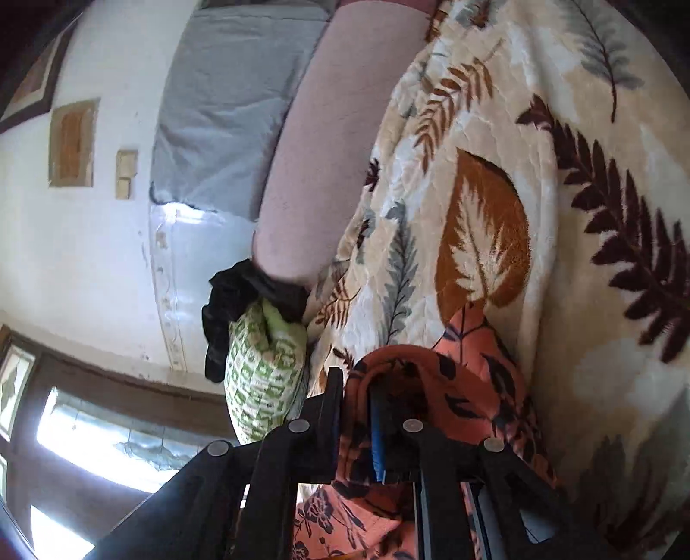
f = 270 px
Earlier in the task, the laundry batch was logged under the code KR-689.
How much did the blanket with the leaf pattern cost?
The photo can't show what the blanket cost, so I can't tell.

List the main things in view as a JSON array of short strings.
["orange floral cloth", "leaf-patterned blanket", "green and white patterned fabric item", "black cloth", "grey cushion-like panel", "pink padded surface", "frames on the wall", "windows", "black gripper"]

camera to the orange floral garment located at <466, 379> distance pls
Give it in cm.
about 12.3 cm

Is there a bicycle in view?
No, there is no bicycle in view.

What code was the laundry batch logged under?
KR-689

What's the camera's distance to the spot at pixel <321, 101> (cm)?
about 35.9 cm

